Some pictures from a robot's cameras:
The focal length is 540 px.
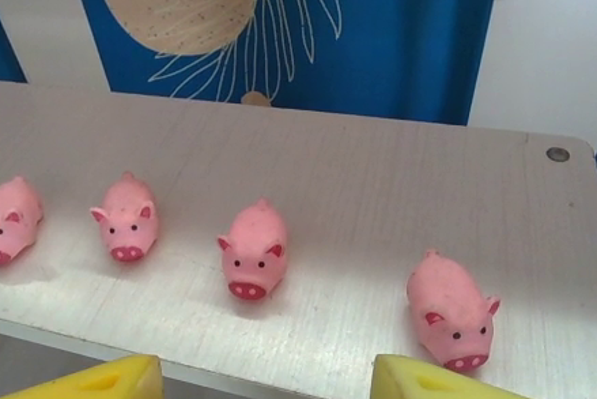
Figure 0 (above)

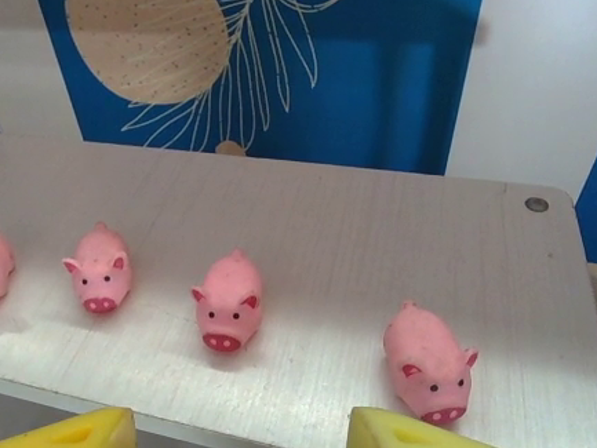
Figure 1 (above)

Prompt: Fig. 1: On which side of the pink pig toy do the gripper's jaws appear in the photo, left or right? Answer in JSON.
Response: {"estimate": "left"}

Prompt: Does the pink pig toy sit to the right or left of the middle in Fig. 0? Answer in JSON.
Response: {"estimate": "right"}

